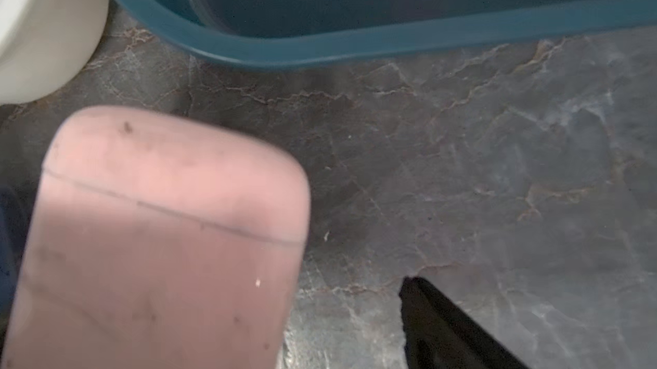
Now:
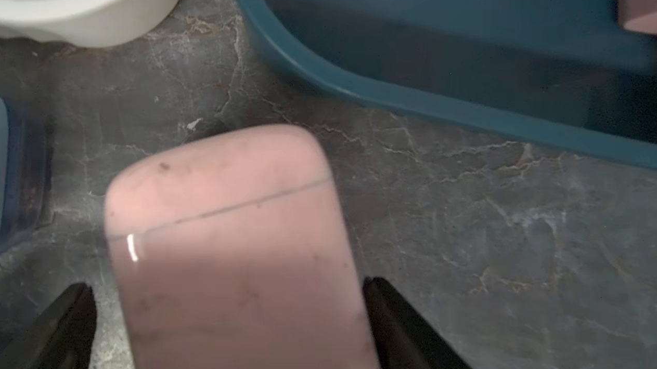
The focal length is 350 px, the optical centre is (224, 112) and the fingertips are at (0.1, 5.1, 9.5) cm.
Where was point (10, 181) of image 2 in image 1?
out of view
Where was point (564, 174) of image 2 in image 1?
[596, 49]
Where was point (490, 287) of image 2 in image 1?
[541, 206]
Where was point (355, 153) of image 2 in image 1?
[343, 110]
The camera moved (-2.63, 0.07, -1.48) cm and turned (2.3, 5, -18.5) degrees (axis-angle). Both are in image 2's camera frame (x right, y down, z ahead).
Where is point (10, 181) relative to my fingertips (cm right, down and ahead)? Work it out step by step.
Match in image 1: out of view, so can't triangulate
Estimated depth ≈ 12.7 cm
Right of the camera = (x - centre x) · depth / focal length = (10 - 224) · 12.7 / 350 = -7.8 cm
Down from the camera = (y - centre y) · depth / focal length = (181 - 112) · 12.7 / 350 = 2.5 cm
From the fingertips = (right, down, depth) - fingertips = (-7.8, 2.5, 12.7) - (0.1, 5.1, 9.5) = (-7.9, -2.6, 3.2) cm
Between the fingers? no
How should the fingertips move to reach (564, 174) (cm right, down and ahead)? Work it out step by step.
Match in image 1: (596, 49)
Lens distortion: small
Corrected for the turn = (596, 49) rotated by (-2.3, -5, 18.5) degrees = (535, 174)
Disparity in x = 535 - 564 = -29 px
Pixels from centre = 535 - 224 = 311 px
Depth = (focal length · move right - pixels from centre · move ahead) / disparity = (350 · (-2.63) - 311 · (-1.48)) / (-29) = (-920.5 - (-460.28)) / (-29) = -460.22 / (-29) = 15.9 cm
Right of the camera = (x - centre x) · depth / focal length = (564 - 224) · 15.9 / 350 = 15.4 cm
Down from the camera = (y - centre y) · depth / focal length = (174 - 112) · 15.9 / 350 = 2.8 cm
From the fingertips = (right, down, depth) - fingertips = (15.4, 2.8, 15.9) - (0.1, 5.1, 9.5) = (15.3, -2.3, 6.4) cm
Between the fingers? no
